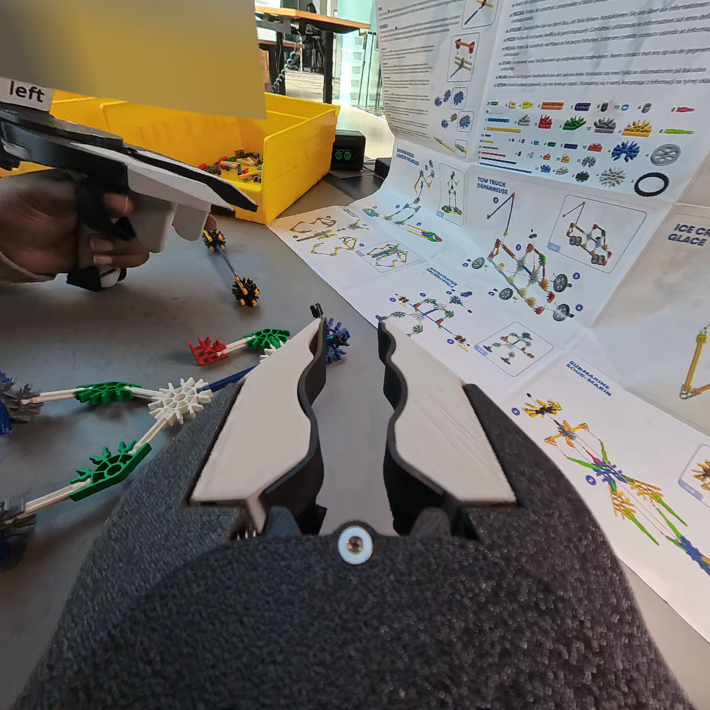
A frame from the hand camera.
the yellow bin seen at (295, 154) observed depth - 16 in
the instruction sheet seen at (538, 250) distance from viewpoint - 12 in
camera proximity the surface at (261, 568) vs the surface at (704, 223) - The surface at (261, 568)
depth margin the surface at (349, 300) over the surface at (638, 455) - 4 in
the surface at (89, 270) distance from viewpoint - 10 in
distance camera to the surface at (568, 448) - 9 in
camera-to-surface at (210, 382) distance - 9 in
